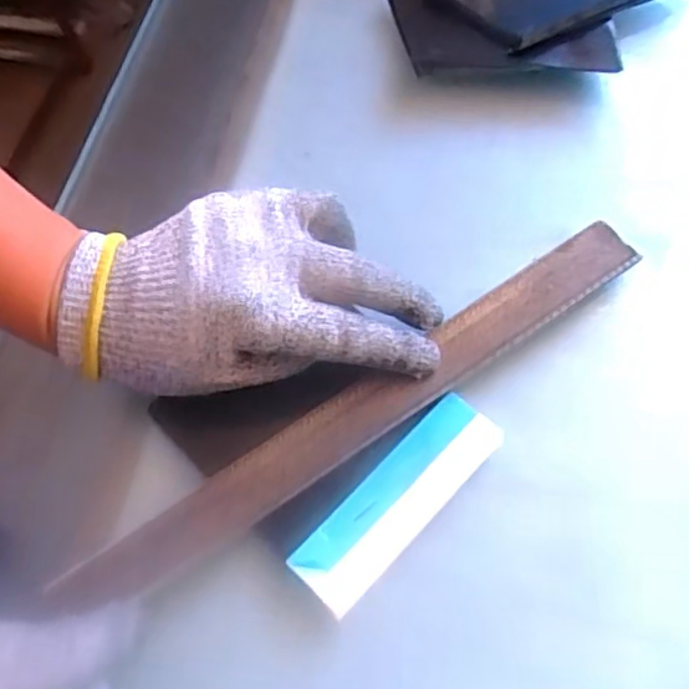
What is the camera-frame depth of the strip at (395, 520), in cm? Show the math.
Opposite edges: (481, 413), (312, 592)
Real size across the line of sight ~ 10.2 cm
Size in pixels = sqrt((481 - 312)**2 + (592 - 413)**2) = 246 px
Focal length ~ 740 px
Distance from the camera = focal length * real size / size in pixels = 740 * 10.2 / 246 = 30.7 cm
